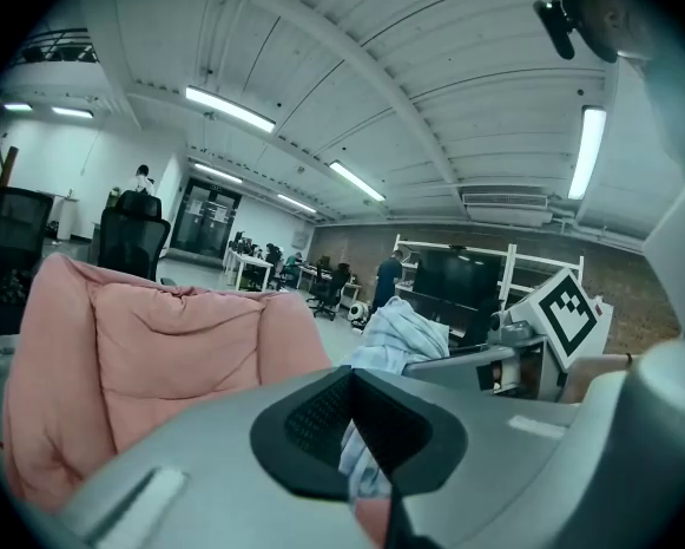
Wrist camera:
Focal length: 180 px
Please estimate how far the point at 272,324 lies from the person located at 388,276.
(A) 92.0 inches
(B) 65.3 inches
A
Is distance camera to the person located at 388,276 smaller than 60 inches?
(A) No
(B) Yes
A
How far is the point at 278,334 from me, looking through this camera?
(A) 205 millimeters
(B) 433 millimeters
B
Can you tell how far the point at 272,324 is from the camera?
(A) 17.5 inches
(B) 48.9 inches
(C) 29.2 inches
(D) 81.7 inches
A
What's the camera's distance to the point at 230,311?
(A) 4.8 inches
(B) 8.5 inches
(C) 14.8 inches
C
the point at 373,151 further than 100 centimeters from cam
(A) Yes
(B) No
A
